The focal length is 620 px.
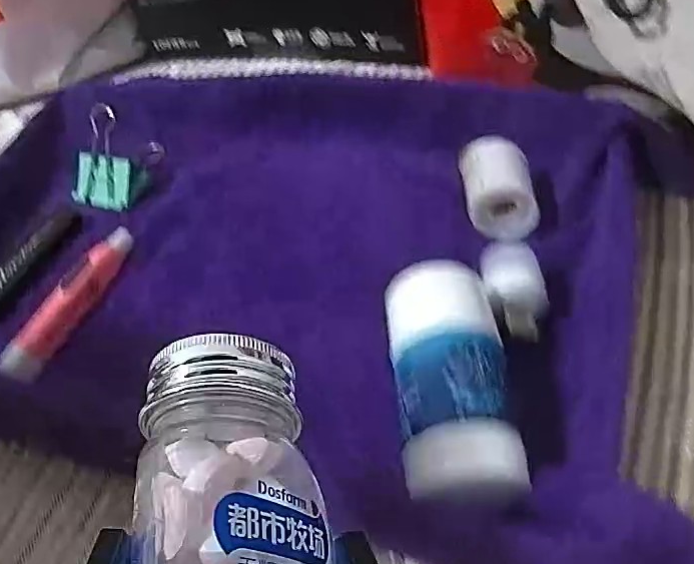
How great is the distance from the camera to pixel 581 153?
0.833 ft

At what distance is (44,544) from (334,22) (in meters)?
0.33

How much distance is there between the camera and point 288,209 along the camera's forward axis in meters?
0.29

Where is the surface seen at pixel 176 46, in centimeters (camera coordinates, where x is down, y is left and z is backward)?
(-17.9, 11.8, -42.4)

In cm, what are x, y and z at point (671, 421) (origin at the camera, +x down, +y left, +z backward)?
(4.3, -11.8, -19.4)

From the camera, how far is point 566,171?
259 mm

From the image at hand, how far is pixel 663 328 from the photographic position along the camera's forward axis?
221 millimetres

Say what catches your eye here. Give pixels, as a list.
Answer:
- clear candy bottle [233,561]

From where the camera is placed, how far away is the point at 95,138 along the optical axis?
0.35 metres

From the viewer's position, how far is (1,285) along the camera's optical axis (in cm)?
27.0

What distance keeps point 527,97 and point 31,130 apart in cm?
28.1

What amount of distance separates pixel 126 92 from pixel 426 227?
20.0cm

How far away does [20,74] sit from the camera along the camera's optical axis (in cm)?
40.9

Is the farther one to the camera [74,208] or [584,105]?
[74,208]

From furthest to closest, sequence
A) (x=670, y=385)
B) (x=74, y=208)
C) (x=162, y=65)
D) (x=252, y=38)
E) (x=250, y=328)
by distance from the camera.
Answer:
1. (x=162, y=65)
2. (x=252, y=38)
3. (x=74, y=208)
4. (x=250, y=328)
5. (x=670, y=385)

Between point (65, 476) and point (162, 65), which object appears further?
point (162, 65)

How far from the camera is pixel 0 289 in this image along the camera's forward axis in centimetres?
26.9

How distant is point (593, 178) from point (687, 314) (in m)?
0.07
